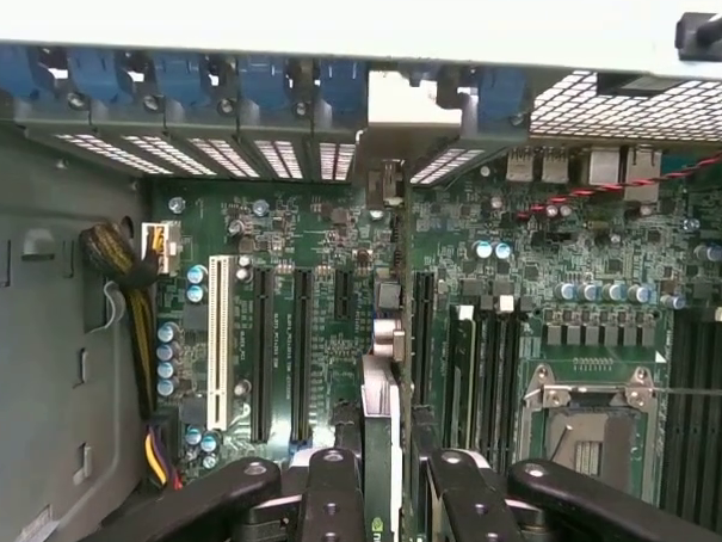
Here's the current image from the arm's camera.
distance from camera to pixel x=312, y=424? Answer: Roughly 24.3 centimeters from the viewpoint.
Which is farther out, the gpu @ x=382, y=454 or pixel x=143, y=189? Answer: Pixel x=143, y=189.
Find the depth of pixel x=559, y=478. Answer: 9.6 centimeters, roughly.
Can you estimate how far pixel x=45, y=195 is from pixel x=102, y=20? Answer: It comes to 9.0 centimeters.
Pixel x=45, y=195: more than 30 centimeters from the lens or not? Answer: No
